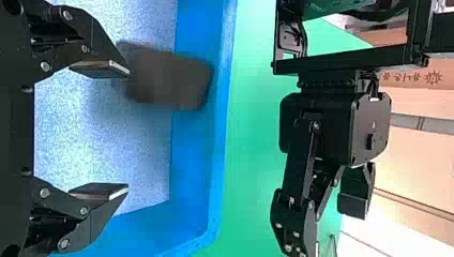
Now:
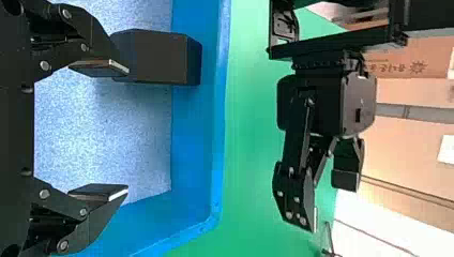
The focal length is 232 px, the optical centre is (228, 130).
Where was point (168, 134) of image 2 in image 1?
[169, 142]
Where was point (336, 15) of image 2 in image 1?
[350, 22]
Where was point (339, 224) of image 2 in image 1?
[346, 236]
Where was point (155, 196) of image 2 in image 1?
[151, 207]
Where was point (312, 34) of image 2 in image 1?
[322, 43]
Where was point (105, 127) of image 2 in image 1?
[103, 135]
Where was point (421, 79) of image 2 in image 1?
[437, 90]
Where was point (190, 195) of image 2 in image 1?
[188, 207]
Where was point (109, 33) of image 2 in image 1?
[111, 37]
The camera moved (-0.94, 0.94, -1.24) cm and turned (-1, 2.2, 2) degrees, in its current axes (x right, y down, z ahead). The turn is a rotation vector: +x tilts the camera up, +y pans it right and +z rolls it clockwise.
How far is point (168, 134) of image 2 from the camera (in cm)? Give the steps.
Same point in image 1: (169, 142)
Lens distortion: small
Corrected for the turn = (169, 142) rotated by (1, -2.2, -2) degrees = (160, 140)
Disparity in x = 160 - 168 = -8 px, too small to triangulate
Depth by eye ~ 34.6 cm
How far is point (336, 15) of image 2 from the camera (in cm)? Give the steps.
Same point in image 1: (350, 22)
Lens distortion: small
Corrected for the turn = (350, 22) rotated by (1, -2.2, -2) degrees = (336, 15)
Disparity in x = 336 - 336 = 0 px, too small to triangulate
Depth by eye ~ 208.1 cm
